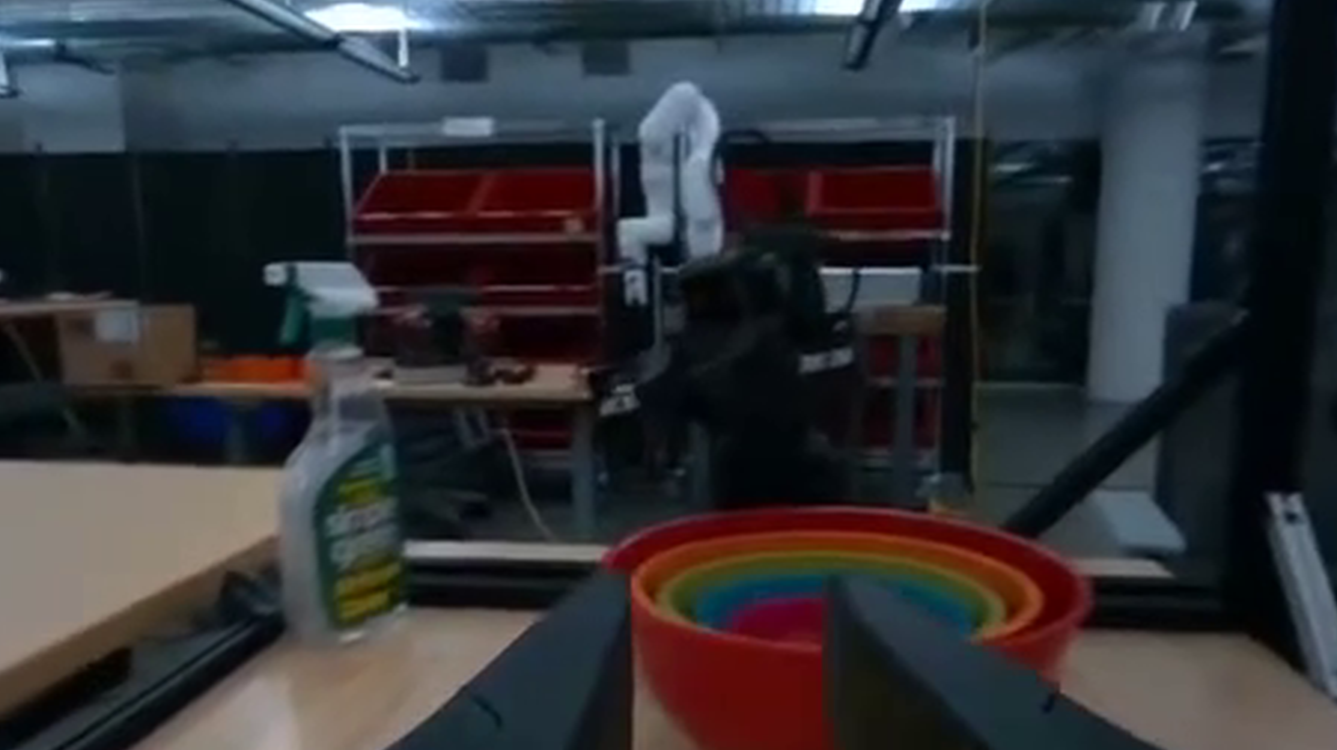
Q: Which vertical line of a 3x3 composition grid lies closer to the green label located at [352, 513]: left or right?
A: Left
Q: Measuring x from the photo's centre, increasing to the right, is the green label located at [352, 513]'s horizontal error positive or negative?
A: Negative
